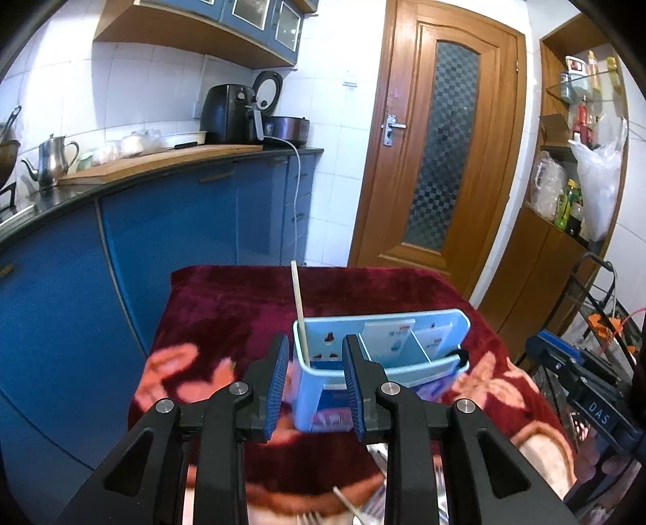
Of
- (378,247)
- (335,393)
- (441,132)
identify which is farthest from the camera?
(378,247)

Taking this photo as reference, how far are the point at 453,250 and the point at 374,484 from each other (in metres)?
1.43

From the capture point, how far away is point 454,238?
1300mm

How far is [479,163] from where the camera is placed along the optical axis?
1.05m

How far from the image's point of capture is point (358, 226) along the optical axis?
4.762 feet

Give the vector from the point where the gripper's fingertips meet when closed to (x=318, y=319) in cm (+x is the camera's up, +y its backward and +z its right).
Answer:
(-0.4, -9.1, 0.1)

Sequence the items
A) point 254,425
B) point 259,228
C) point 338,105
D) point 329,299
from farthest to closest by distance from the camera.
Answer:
point 338,105 > point 259,228 > point 329,299 > point 254,425

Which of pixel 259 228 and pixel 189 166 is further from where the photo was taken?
pixel 259 228

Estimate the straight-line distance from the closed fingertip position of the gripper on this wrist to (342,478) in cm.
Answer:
16.6

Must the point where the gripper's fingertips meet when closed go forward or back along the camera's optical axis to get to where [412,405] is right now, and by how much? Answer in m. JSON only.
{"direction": "back", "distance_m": 0.063}

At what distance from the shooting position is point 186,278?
0.42m

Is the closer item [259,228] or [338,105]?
[259,228]

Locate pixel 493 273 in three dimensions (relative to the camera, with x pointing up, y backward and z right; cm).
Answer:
(1.6, -121.6, 105.0)

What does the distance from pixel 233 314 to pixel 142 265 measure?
0.30m

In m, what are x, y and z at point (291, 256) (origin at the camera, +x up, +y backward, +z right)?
(0.113, -1.427, -0.149)

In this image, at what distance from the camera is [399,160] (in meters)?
1.19

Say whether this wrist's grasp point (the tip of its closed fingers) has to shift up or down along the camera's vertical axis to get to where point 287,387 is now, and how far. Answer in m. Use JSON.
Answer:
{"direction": "down", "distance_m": 0.097}

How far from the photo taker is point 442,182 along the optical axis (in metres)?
1.18

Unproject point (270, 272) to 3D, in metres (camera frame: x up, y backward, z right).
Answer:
(0.007, -0.474, -0.091)

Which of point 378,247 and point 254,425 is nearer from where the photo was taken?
point 254,425

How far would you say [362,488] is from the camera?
169mm

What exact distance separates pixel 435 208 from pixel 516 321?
75.9 centimetres

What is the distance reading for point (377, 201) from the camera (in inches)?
52.79

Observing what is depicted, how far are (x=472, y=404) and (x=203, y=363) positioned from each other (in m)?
0.29

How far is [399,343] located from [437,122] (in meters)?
1.30

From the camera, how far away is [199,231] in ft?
2.07

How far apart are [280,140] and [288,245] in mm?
554
